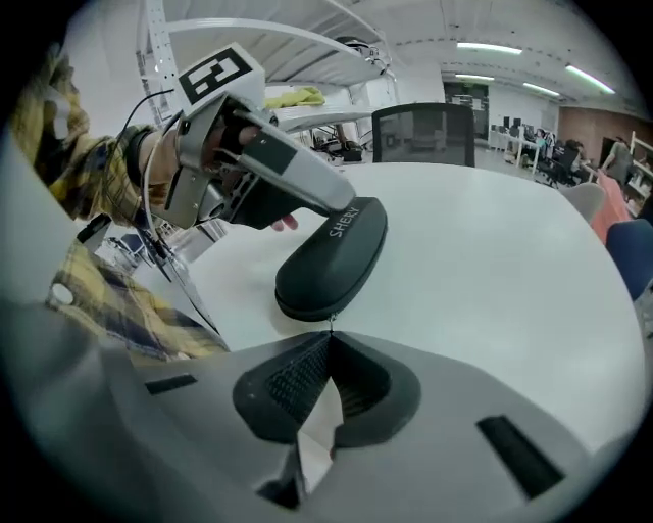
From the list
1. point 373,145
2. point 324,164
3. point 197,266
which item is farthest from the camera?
point 373,145

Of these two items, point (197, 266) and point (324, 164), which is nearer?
point (324, 164)

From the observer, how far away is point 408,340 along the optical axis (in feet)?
0.367

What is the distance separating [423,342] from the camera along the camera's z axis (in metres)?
0.106

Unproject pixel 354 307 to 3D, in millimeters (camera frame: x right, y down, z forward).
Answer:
(25, 52, 148)

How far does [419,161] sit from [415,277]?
0.725 metres

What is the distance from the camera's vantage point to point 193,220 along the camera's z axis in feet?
0.340

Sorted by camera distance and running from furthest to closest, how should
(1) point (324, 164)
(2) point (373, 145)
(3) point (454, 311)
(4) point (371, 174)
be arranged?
(2) point (373, 145), (4) point (371, 174), (3) point (454, 311), (1) point (324, 164)

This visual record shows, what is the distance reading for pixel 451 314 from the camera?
11.3cm

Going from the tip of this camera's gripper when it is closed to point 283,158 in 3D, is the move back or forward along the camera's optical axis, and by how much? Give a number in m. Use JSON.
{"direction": "back", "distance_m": 0.023}

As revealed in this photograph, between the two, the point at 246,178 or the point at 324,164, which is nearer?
the point at 324,164

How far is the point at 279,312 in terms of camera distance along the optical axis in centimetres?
16.3

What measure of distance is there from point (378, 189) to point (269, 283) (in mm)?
299

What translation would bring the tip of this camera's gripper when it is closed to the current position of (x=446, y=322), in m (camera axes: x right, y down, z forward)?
(0.109, 0.005, 0.003)

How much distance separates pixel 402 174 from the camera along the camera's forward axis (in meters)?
0.367

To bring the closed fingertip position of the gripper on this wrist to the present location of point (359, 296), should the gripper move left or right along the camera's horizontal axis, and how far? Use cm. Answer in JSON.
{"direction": "right", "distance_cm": 3.8}

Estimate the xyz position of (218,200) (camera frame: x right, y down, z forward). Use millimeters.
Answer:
(-92, -46, 108)

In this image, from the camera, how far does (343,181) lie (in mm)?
96

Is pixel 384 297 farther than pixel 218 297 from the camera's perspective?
No

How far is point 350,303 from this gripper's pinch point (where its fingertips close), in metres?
0.054

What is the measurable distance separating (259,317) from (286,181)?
14.9cm

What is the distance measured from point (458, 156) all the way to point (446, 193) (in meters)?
0.500

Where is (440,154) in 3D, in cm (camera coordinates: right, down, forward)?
(50.0, -45.9, 53.1)

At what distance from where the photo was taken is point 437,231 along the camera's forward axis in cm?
19.2

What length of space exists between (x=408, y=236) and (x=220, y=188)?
0.739ft

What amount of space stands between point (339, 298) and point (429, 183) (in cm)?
34.7

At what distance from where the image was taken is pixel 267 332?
147 mm
